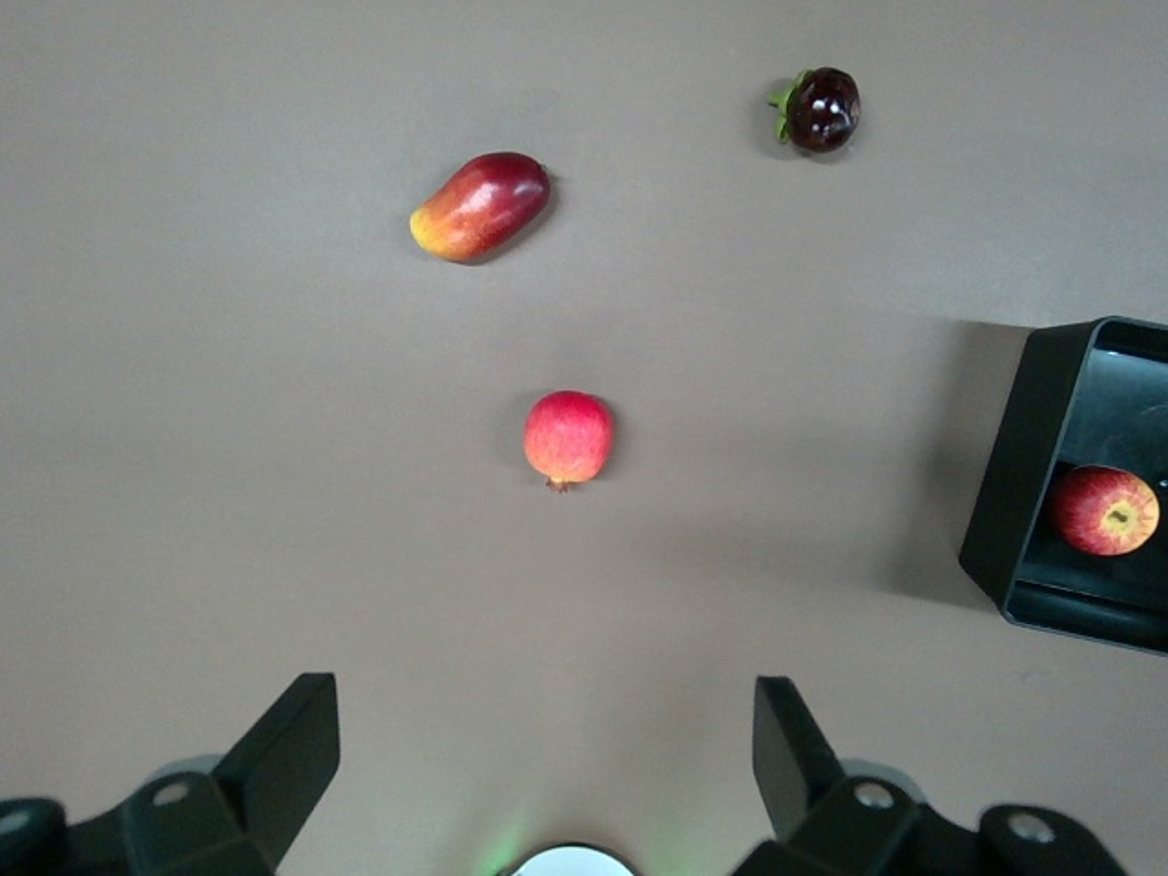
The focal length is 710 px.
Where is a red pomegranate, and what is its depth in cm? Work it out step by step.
Position in the image: (570, 440)
Edges: (522, 441), (614, 441)
Apparent size = 614 - 522 = 92 px
Physical size ≈ 7.7 cm
Depth = focal length × physical size / apparent size = 710 × 7.7 / 92 = 59.4 cm
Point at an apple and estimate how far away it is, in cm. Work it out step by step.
Position in the image: (1105, 510)
Edges: (1098, 556), (1110, 468)
Apparent size = √((1110 - 1098)² + (556 - 468)²) = 89 px
Physical size ≈ 7.3 cm
Depth = focal length × physical size / apparent size = 710 × 7.3 / 89 = 58.2 cm
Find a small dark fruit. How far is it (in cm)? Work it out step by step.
Position in the image: (822, 108)
Edges: (778, 111), (860, 111)
Apparent size = 860 - 778 = 82 px
Physical size ≈ 6.2 cm
Depth = focal length × physical size / apparent size = 710 × 6.2 / 82 = 53.7 cm
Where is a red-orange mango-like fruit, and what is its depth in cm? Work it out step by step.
Position in the image: (479, 205)
Edges: (430, 253), (534, 161)
Apparent size = √((534 - 430)² + (253 - 161)²) = 139 px
Physical size ≈ 11.4 cm
Depth = focal length × physical size / apparent size = 710 × 11.4 / 139 = 58.2 cm
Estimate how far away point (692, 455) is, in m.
0.647
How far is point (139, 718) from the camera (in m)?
0.743
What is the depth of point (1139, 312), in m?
0.596
